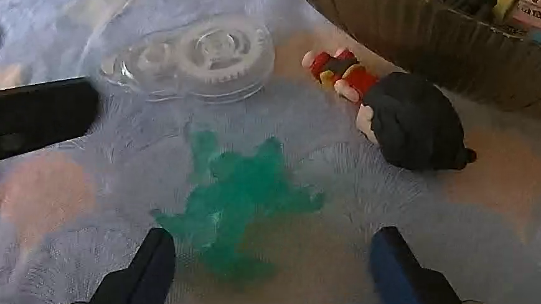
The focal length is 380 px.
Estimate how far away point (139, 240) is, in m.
0.13
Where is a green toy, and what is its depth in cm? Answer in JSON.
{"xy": [238, 190], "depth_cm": 13.1}
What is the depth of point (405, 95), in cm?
12.1
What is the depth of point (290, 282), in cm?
11.5
